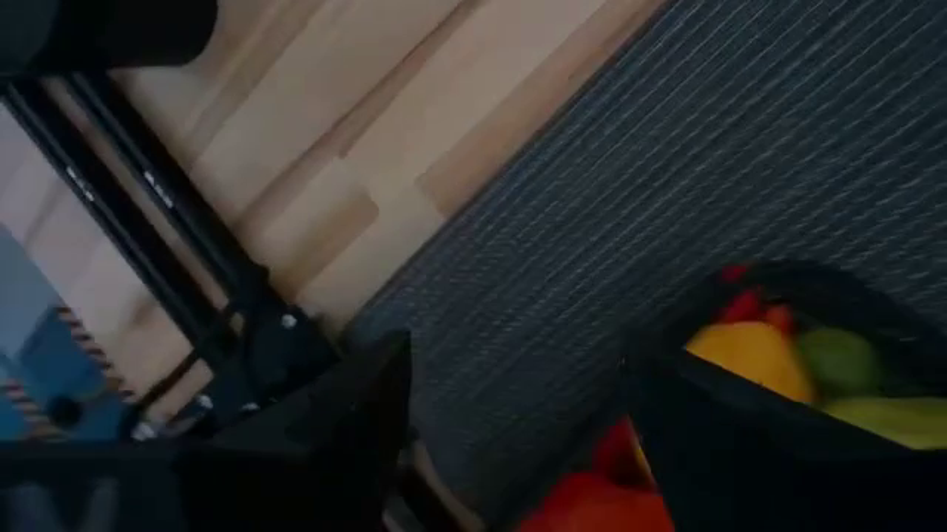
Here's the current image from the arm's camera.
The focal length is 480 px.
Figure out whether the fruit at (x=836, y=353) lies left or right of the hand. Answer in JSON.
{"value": "right"}

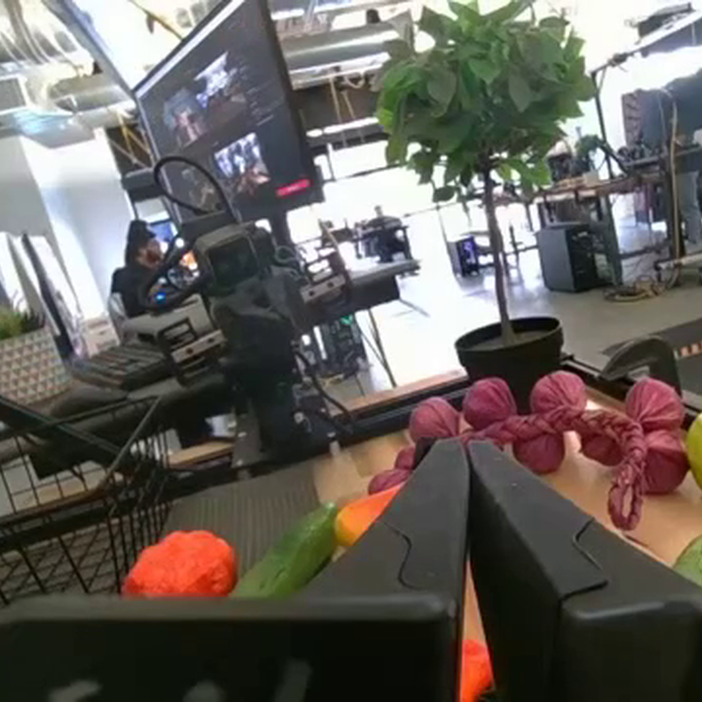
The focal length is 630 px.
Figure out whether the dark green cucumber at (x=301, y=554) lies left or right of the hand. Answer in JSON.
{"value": "left"}

